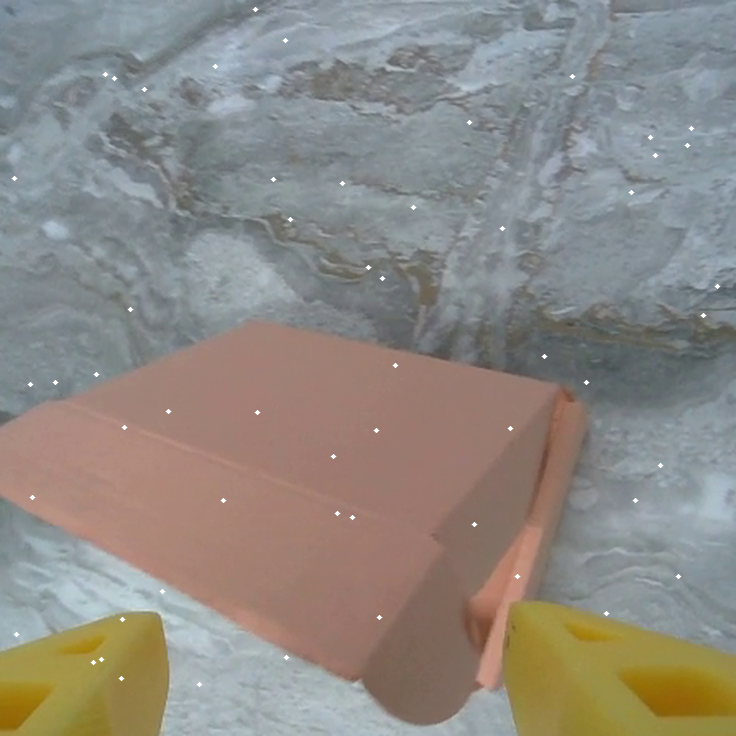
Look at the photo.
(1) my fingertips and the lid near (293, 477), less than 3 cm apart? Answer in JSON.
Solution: {"answer": false}
